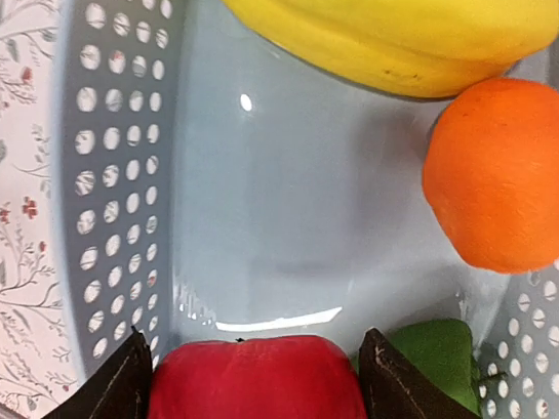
What's the hand-relative offset to the yellow banana @ (411, 8) in cm?
Right by 4.5 cm; up by 9.3 cm; forward by 3.5 cm.
Do you know how far the fingertips are from the basket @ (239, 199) in cm?
9.0 cm.
Current distance from fingertips to the red fruit @ (284, 377) in cm?
2.4 cm.
